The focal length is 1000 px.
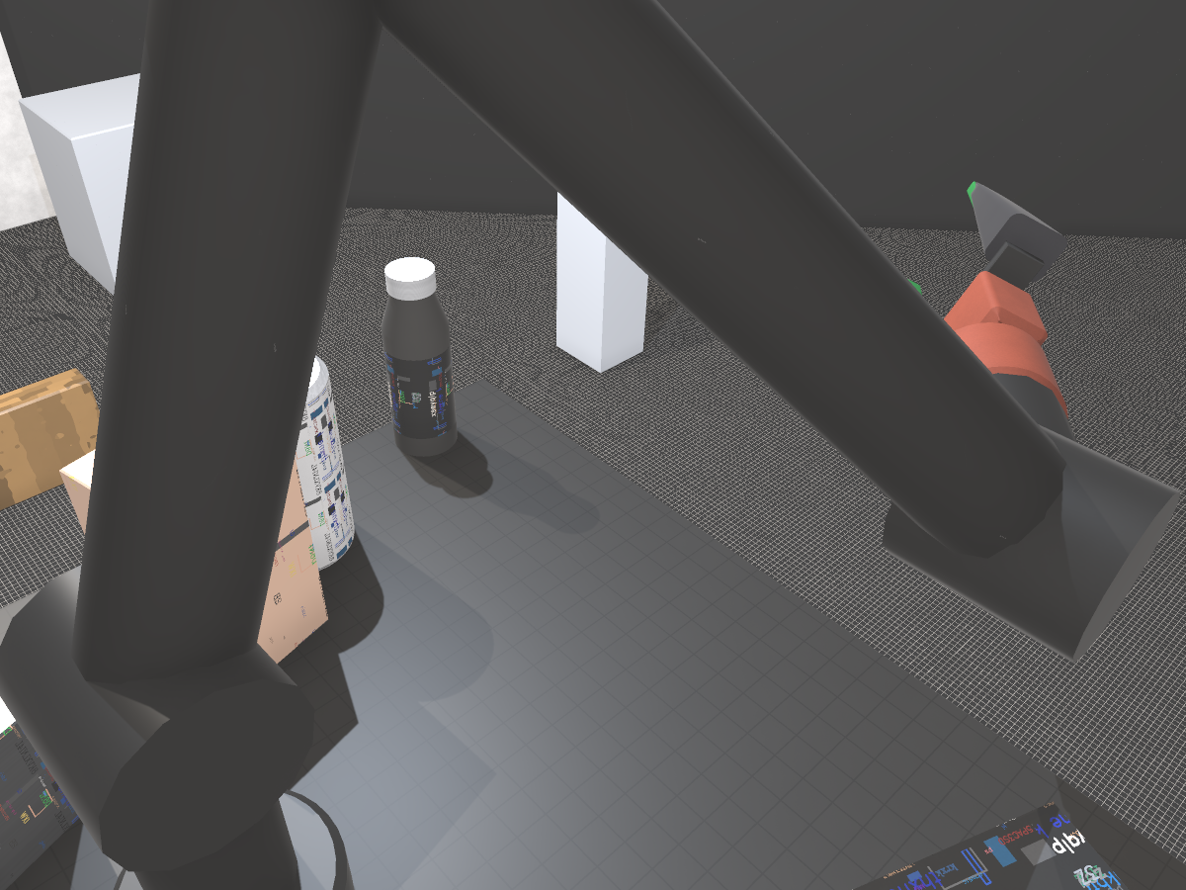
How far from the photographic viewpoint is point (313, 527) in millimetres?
556

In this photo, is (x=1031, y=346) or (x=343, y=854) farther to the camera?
(x=1031, y=346)

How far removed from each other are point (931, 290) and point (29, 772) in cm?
263.7

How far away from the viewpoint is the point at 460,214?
3.005m

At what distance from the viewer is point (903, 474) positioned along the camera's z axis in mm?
324

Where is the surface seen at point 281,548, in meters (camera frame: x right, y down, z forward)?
(-0.155, 0.051, 0.495)

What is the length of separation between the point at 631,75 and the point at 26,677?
254 millimetres

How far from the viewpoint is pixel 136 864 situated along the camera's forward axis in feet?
0.980

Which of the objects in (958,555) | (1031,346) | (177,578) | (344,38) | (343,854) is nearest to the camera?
(344,38)

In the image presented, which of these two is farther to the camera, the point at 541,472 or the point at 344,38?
the point at 541,472

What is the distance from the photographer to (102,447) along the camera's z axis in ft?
0.895

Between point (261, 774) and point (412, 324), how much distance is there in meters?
0.336

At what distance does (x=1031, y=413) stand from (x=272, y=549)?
285 millimetres

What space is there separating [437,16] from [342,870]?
33.0cm

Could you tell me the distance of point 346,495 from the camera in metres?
0.576

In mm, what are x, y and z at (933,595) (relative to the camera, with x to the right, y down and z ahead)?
(625, 277, 1831)

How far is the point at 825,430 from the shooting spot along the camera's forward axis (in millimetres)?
322

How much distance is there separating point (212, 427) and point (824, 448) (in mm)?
1994

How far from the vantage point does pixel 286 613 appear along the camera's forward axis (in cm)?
51.8

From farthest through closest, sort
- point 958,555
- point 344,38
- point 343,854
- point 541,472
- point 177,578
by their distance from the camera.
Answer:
point 541,472 → point 343,854 → point 958,555 → point 177,578 → point 344,38

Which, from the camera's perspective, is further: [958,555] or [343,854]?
[343,854]

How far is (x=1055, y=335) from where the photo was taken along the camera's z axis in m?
2.554

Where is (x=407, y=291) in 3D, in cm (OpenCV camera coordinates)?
(-11.0, -9.2, 59.4)
